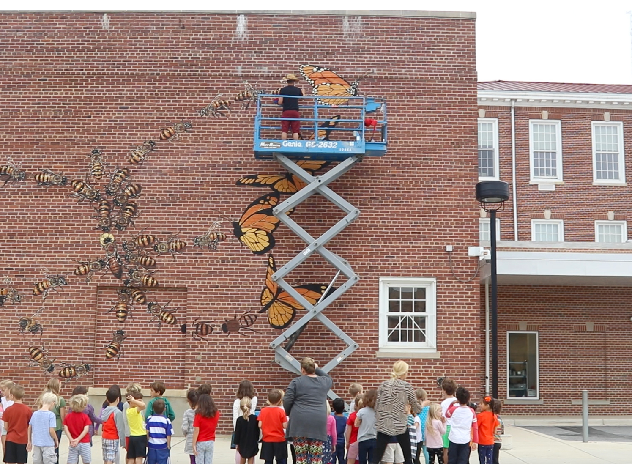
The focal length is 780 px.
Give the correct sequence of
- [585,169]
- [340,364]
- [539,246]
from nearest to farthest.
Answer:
[340,364], [539,246], [585,169]

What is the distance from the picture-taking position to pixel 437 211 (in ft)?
53.9

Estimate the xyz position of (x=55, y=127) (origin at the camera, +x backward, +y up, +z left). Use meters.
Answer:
(-16.61, 2.34, 5.55)

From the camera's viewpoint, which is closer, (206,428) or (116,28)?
(206,428)

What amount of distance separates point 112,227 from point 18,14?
517 cm

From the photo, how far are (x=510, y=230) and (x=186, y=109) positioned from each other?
16.4 meters

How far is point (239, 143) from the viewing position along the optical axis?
16.5 m

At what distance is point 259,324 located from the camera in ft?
52.5

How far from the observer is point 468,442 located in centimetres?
1043

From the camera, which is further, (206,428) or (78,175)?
(78,175)

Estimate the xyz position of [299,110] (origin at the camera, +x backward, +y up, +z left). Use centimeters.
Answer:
(-1640, 266, 34)

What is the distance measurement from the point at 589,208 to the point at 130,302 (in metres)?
19.6

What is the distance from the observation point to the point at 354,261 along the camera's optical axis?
16196mm

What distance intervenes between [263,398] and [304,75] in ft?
22.3

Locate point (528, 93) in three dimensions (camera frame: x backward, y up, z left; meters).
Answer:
(-29.50, 5.40, -7.97)

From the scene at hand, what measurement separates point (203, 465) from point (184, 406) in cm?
565

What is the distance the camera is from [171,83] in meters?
16.7

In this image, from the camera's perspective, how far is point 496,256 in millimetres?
17413

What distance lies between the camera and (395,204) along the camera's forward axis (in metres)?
16.4

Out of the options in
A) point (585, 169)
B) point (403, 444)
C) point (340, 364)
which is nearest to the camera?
point (403, 444)

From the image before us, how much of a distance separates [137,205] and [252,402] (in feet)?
20.2

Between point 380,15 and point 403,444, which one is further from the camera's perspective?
point 380,15

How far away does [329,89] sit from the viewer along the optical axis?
54.6 ft
